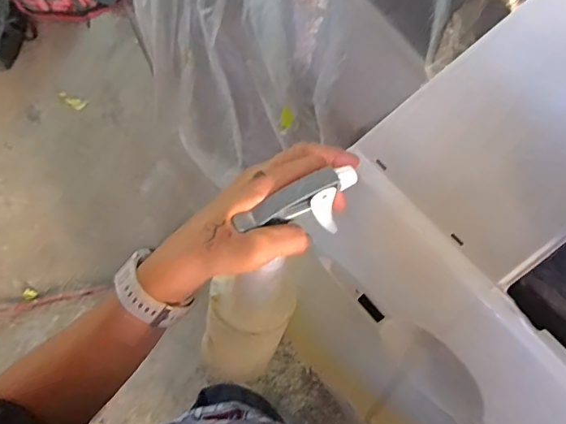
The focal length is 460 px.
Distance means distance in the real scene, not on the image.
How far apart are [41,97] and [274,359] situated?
4.599 ft

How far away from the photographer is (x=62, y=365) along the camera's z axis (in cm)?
37.8

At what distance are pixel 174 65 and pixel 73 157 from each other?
4.089 feet

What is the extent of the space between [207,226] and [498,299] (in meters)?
0.246

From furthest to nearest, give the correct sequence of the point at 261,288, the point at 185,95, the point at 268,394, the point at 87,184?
the point at 87,184 → the point at 268,394 → the point at 185,95 → the point at 261,288

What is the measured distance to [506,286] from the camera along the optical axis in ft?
1.199

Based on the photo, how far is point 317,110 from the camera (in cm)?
52.8

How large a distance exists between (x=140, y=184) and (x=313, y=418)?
111.3 cm

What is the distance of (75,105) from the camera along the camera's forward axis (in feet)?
6.296

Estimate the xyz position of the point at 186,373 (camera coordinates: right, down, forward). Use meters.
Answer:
(-0.320, 0.537, 1.530)

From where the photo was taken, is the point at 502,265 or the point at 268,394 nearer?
the point at 502,265

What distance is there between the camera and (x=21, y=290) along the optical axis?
67.74 inches

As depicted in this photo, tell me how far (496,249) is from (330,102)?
0.249 m

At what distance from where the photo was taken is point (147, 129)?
1.887m

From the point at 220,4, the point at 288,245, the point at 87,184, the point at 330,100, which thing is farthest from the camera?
the point at 87,184

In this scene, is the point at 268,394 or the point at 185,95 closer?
the point at 185,95

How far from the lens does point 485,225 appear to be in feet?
1.156

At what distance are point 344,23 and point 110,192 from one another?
5.089 ft

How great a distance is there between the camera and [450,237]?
1.264 ft

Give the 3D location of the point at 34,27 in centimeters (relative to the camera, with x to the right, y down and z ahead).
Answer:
(-102.3, -76.2, 194.6)

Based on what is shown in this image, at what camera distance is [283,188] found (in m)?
0.336

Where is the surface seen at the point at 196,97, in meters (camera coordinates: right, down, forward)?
(-0.140, -0.188, 0.757)
